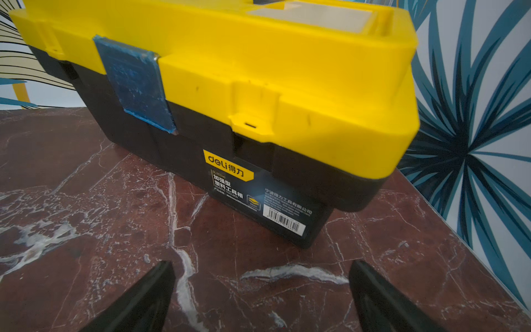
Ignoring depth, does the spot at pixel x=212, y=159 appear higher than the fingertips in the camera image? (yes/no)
Yes.
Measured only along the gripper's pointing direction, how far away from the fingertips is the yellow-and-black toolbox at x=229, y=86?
Around 47 millimetres to go.
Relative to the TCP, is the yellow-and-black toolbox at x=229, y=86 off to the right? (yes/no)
No
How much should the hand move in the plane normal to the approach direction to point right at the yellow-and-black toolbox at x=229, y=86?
It's 18 millimetres left and 77 millimetres up in the gripper's frame.
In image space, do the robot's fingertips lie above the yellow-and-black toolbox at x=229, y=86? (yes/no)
No.
